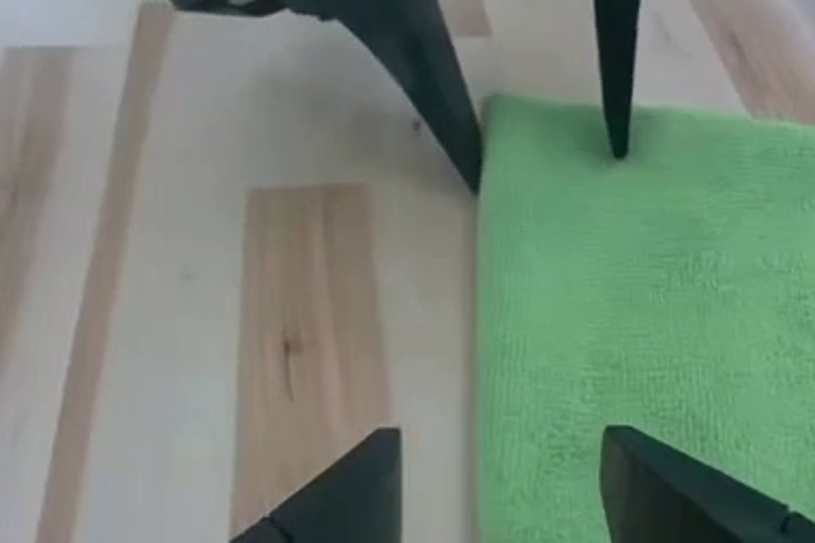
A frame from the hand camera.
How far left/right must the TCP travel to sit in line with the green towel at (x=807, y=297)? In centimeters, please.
9.8 cm to the right
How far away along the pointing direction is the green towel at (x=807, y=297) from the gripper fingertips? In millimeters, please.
96 mm
